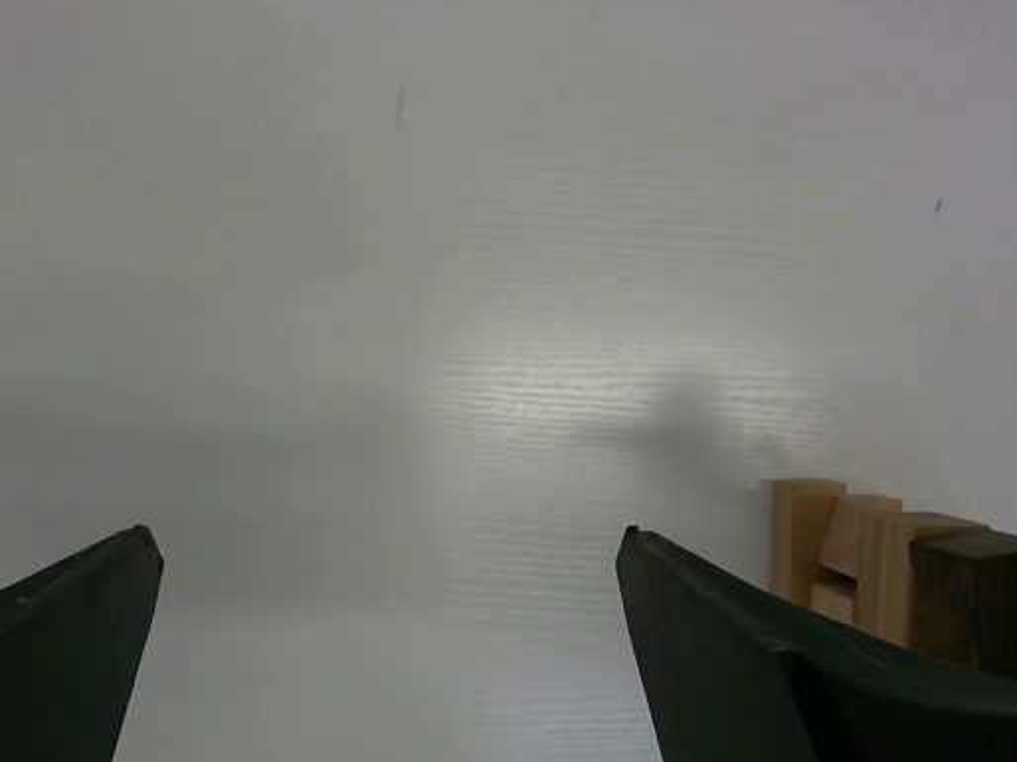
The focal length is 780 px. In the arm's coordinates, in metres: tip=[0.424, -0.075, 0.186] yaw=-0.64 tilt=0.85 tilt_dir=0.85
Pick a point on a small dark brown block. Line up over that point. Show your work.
Small dark brown block: pixel (976, 578)
Going straight down, the gripper lands at: (364, 485)
Error right in the image ≈ 0.191 m
Error up in the image ≈ -0.026 m
Image right, in the arm's axes = (cos(yaw), sin(yaw)) = (cos(-0.64), sin(-0.64)) = (0.802, -0.597)
Image up, in the arm's axes = (-sin(yaw), cos(yaw)) = (0.597, 0.802)
Move = error right · image right + error up · image up = 0.191 · (0.802, -0.597) + (-0.026) · (0.597, 0.802) = (0.138, -0.135) m
Target = tip + move = (0.424, -0.075) + (0.138, -0.135) = (0.562, -0.210) m
Length of the move = √(0.138² + (-0.135)²) = 0.193 m
Lined up to begin with (within 0.02 m)? 0.193 ≥ 0.02, so no
